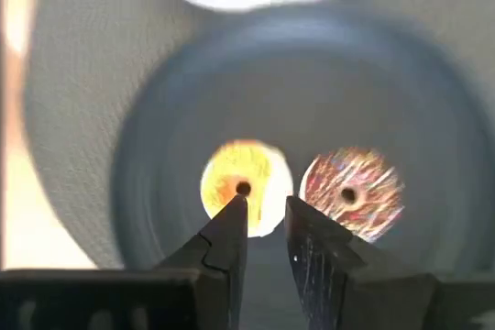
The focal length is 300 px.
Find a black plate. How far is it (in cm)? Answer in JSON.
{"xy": [311, 79], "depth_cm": 16.8}
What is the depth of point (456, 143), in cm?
16.1
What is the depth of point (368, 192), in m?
0.14
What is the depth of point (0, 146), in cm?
21.7
